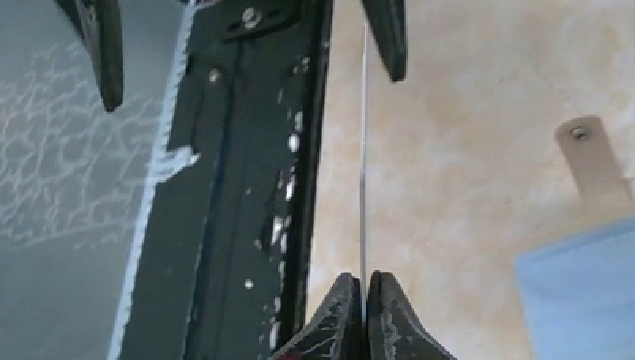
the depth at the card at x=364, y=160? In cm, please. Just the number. 40.2
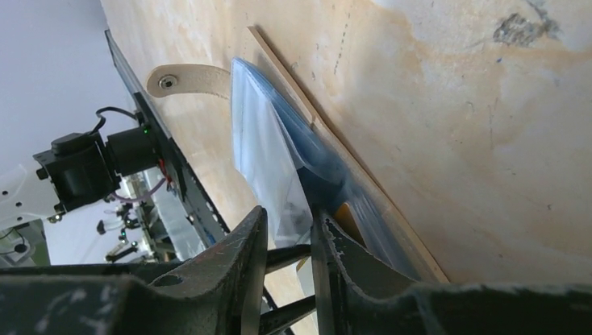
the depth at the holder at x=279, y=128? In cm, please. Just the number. 14.0
